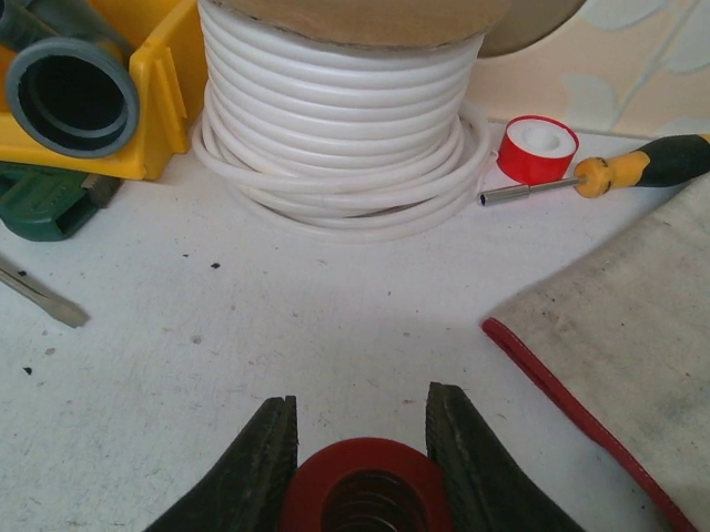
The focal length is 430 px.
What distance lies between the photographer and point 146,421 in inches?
7.46

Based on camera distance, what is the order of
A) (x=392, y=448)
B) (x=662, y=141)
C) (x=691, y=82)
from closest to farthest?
(x=392, y=448), (x=662, y=141), (x=691, y=82)

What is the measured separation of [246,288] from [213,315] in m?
0.023

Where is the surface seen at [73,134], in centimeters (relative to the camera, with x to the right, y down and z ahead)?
(-15.0, -7.0, 23.0)

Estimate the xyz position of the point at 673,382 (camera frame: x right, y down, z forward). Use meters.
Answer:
(0.147, 0.054, 0.194)

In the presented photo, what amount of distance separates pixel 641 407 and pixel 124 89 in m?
0.287

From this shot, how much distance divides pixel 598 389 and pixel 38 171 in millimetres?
327

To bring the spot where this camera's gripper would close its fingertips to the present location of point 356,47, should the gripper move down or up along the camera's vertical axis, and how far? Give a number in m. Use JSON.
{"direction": "up", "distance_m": 0.123}

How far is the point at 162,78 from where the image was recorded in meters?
0.250

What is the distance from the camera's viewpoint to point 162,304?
22.7cm

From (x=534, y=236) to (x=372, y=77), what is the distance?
14.5cm

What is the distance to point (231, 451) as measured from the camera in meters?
0.066

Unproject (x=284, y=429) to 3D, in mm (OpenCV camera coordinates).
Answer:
(-12, 30, 78)

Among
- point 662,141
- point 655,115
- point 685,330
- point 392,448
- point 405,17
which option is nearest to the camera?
point 392,448

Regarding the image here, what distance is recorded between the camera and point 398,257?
0.254 m

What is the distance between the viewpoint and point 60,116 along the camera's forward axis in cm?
22.6

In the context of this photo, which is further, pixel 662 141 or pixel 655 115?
pixel 655 115

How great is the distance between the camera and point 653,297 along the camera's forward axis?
22.6 centimetres

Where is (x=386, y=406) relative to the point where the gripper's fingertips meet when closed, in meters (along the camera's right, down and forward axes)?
(0.015, 0.033, 0.103)

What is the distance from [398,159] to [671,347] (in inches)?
6.56

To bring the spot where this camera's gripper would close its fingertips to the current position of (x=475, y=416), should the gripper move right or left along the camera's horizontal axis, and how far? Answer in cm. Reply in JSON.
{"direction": "right", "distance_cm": 2.1}

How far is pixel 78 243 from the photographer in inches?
9.88

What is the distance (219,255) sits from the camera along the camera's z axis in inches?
9.83

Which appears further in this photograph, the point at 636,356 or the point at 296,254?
the point at 296,254

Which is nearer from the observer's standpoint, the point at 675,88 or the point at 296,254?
the point at 296,254

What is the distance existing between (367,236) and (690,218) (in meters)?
0.196

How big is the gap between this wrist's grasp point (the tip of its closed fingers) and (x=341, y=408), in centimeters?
10.7
